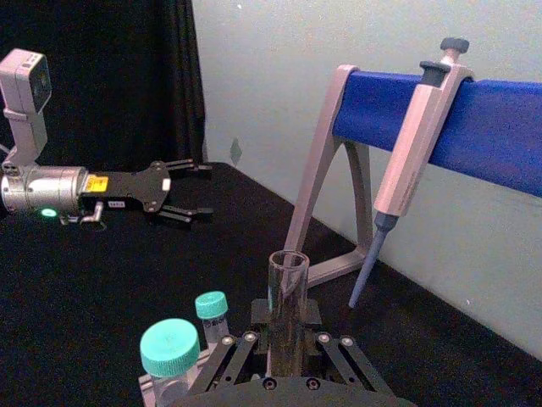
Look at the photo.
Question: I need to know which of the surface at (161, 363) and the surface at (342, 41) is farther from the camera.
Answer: surface at (342, 41)

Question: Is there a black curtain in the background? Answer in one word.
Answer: Yes

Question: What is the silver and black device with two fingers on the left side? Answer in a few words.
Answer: A robot arm's gripper

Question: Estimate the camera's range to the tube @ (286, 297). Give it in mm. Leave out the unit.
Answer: 139

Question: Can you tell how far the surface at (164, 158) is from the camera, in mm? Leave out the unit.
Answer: 1031

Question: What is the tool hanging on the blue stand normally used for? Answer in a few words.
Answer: Measuring and transferring small liquid volumes

